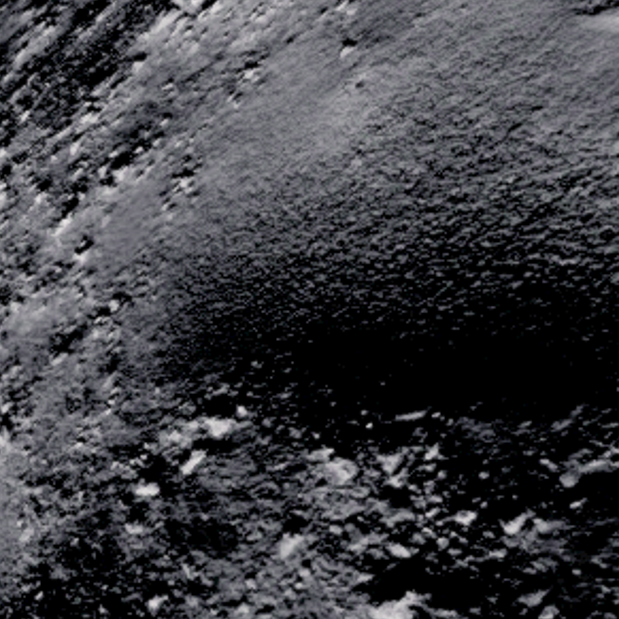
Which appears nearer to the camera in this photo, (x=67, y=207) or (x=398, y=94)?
(x=398, y=94)

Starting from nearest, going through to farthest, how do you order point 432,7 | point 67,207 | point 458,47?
point 458,47
point 432,7
point 67,207

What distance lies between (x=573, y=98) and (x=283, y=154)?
737 mm

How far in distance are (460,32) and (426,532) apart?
1.05 metres

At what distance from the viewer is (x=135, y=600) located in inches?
50.8

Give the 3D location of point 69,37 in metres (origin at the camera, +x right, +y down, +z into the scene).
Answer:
(-1.09, -1.25, 3.33)

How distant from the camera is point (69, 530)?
154 cm

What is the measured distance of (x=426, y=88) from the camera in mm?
1449

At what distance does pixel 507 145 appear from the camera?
1.22m

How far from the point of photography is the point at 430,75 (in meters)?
1.46

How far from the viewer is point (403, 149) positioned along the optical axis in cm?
140

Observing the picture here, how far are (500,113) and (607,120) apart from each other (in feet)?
0.72

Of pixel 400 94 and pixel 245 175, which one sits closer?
pixel 400 94

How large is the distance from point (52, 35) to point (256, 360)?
282 centimetres

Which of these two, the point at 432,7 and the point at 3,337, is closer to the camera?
the point at 432,7

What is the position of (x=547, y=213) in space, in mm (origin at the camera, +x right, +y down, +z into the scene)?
(391, -153, 1085)

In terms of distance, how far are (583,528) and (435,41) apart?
1106 millimetres

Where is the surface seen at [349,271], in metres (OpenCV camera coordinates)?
(0.09, -0.07, 1.33)

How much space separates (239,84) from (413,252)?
103 cm

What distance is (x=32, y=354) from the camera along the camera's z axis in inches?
81.9

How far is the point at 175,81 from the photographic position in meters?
2.34

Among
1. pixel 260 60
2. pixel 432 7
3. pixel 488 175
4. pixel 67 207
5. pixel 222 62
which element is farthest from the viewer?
pixel 67 207

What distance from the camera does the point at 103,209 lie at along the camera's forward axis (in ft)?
7.35
